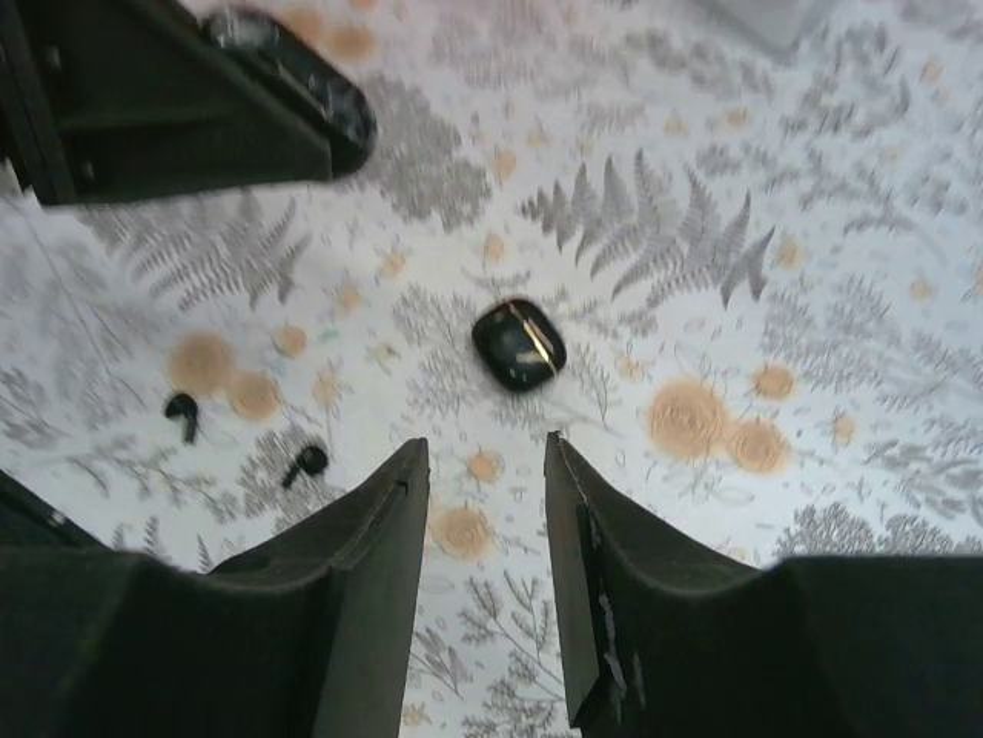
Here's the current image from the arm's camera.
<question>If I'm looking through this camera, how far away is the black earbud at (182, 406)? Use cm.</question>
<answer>34.9 cm</answer>
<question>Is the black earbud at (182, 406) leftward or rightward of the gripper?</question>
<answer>left</answer>
